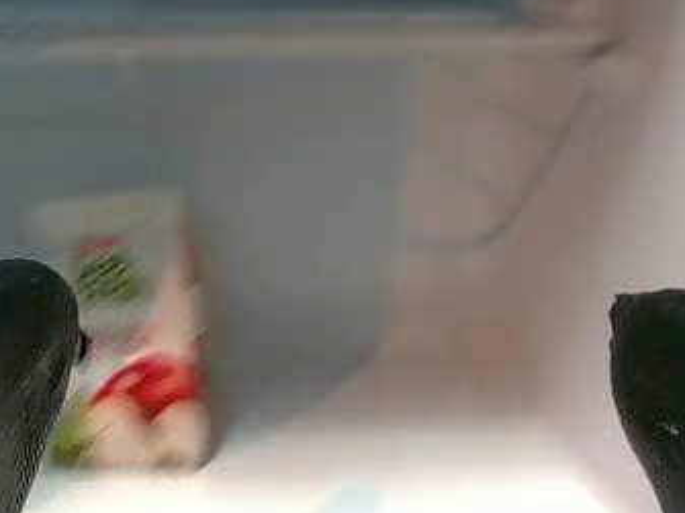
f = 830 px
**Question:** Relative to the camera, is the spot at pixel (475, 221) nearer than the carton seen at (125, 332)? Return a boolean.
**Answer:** false

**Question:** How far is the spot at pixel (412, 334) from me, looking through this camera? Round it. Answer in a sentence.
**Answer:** The depth at the spot at pixel (412, 334) is 43 cm.

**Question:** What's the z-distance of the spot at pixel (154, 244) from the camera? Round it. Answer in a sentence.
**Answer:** The camera is separated from the spot at pixel (154, 244) by 33 cm.

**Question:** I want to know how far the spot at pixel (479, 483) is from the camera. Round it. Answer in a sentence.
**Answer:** In camera coordinates, the spot at pixel (479, 483) has a depth of 35 cm.

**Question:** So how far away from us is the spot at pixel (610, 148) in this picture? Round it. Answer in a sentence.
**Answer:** The distance between the lens and the spot at pixel (610, 148) is 32 cm.

